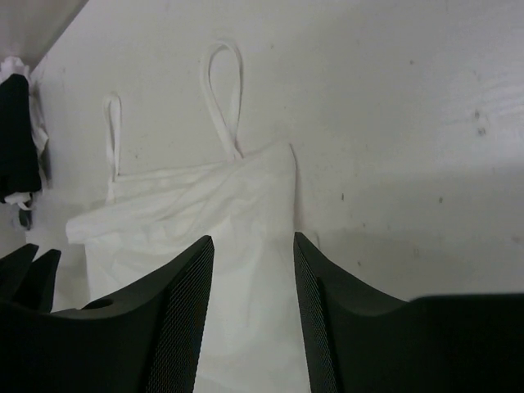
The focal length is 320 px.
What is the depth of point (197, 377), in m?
0.298
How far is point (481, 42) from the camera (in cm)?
14.1
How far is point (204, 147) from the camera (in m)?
0.266
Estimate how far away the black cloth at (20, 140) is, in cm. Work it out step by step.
Actual span ~ 18.1 cm
Edge pixels: (20, 75), (20, 191)
Span in pixels = 191 - 75 = 116 px
Depth = focal length * actual span / span in pixels = 320 * 18.1 / 116 = 49.9 cm
